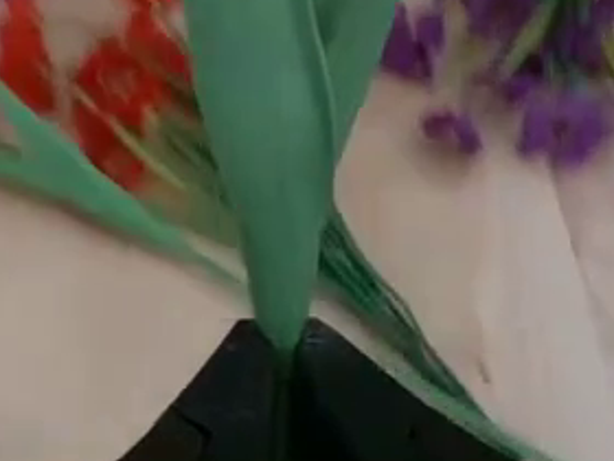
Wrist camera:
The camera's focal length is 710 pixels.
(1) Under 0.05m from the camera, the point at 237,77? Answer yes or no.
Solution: no
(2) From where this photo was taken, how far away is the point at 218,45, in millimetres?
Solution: 98mm
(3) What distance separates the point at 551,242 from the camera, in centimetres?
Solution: 32.4cm
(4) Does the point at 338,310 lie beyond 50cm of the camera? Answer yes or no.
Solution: no
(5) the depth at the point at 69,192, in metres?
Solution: 0.278m
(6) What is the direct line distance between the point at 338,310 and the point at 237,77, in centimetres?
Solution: 19.3cm
